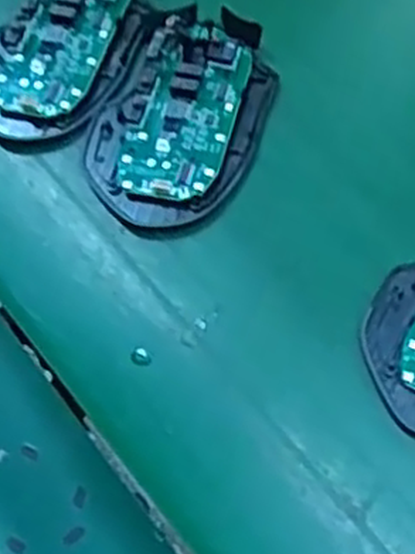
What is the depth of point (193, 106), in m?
0.377
